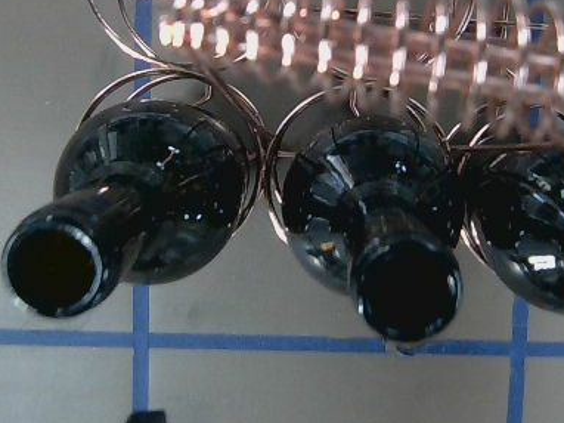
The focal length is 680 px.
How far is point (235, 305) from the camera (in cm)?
42.7
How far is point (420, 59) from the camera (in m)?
0.10
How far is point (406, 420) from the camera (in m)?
0.43
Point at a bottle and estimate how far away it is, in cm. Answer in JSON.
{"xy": [151, 172], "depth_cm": 22.8}
